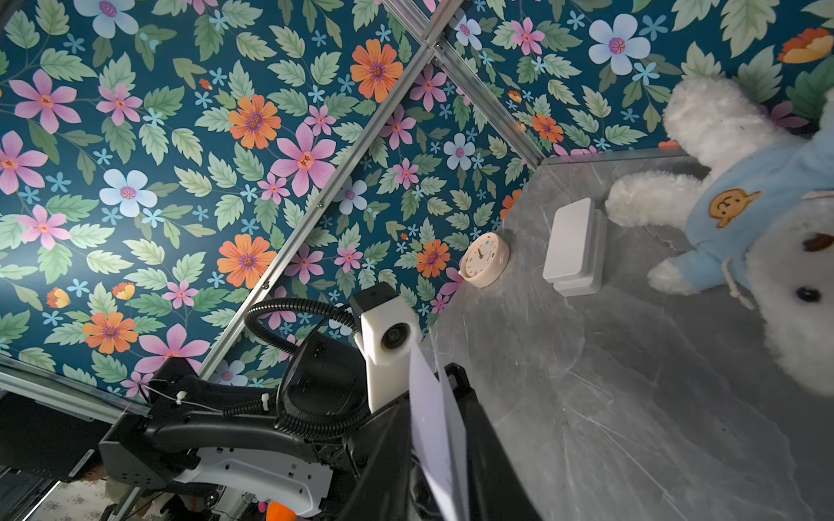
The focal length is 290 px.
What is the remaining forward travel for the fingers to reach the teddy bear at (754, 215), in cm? 18.6 centimetres forward.
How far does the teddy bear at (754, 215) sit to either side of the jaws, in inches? 11.3 inches right or so.
